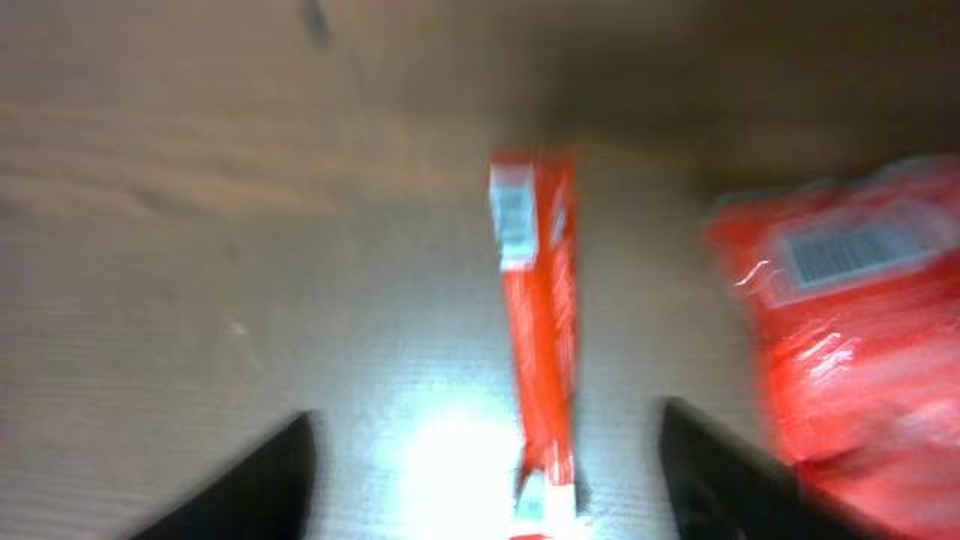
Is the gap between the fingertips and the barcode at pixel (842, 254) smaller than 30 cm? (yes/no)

yes

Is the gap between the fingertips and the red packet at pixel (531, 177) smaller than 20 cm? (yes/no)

yes

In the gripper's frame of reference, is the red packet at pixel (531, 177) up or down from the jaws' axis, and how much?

2.6 cm up

